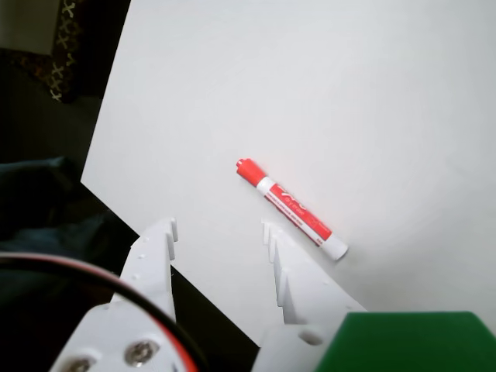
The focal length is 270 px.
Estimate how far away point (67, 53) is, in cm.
56.8
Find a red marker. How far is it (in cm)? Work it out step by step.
Location: (293, 209)
Edge pixels: (239, 160), (343, 255)
Size in the image = sqrt((343 - 239)**2 + (255 - 160)**2) = 141 px
Real size ~ 12.1 cm
Depth = focal length * real size / size in the image = 270 * 12.1 / 141 = 23.2 cm
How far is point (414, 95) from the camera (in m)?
0.189
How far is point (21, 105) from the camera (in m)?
1.464
